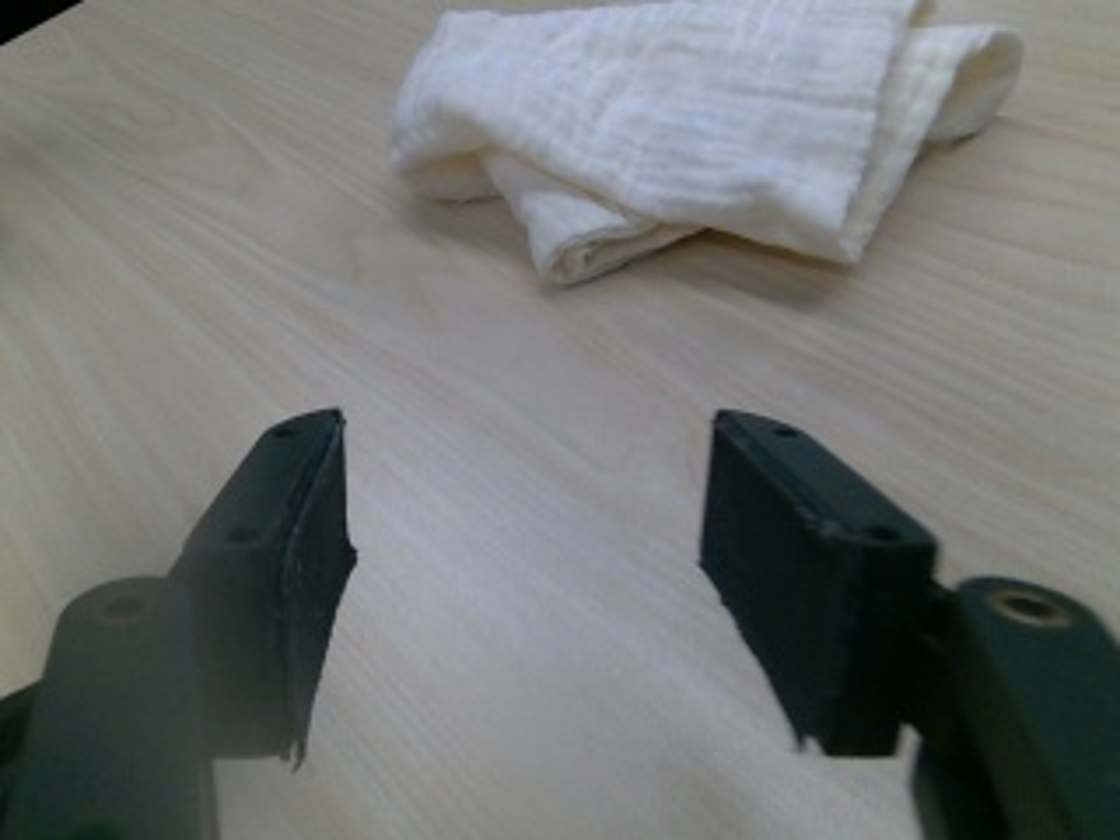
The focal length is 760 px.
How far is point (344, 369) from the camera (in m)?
0.228
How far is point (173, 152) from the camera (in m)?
0.332
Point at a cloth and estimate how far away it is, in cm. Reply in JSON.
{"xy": [698, 120], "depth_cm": 20.8}
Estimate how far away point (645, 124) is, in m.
0.214
